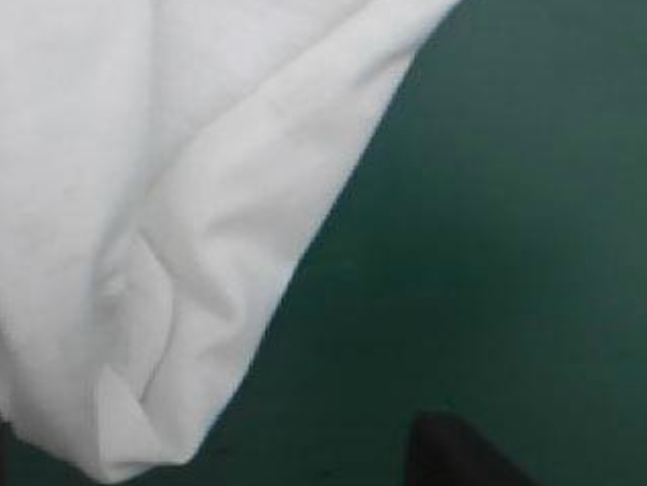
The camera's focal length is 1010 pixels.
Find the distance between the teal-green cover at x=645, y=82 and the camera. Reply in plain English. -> The distance from the camera to the teal-green cover at x=645, y=82 is 17.7 centimeters.
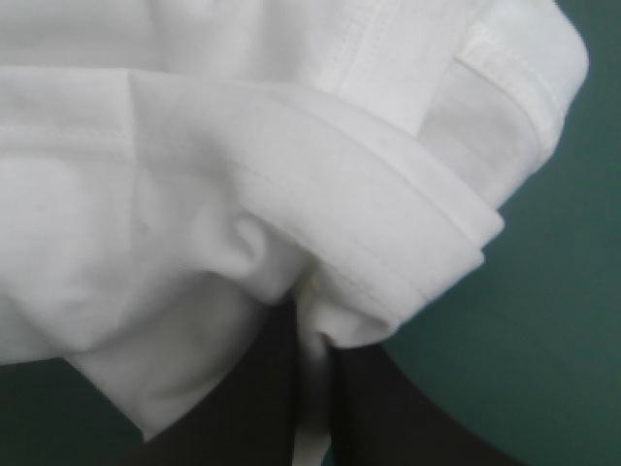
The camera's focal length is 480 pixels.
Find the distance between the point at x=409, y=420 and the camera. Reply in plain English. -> The distance from the camera to the point at x=409, y=420 is 7.1 centimeters.
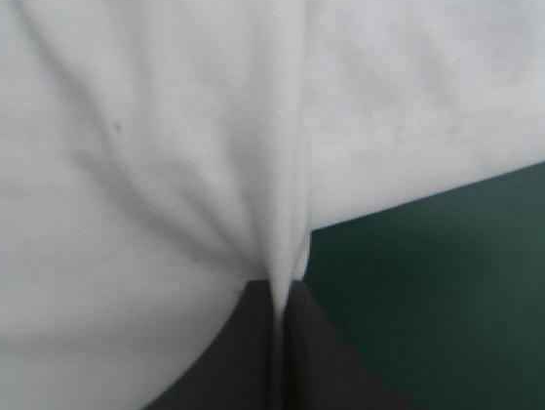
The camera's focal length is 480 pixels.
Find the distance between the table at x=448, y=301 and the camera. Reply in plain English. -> The distance from the camera to the table at x=448, y=301 is 15.6 centimeters.
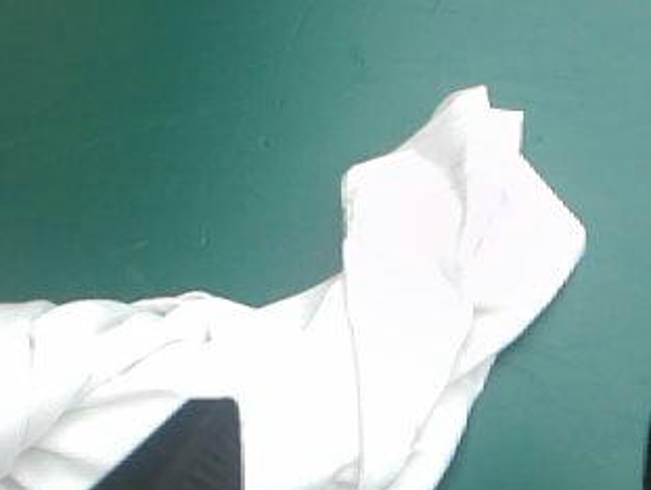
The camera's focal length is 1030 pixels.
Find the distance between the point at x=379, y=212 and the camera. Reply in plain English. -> The distance from the camera to the point at x=379, y=212 is 34.7 centimeters.
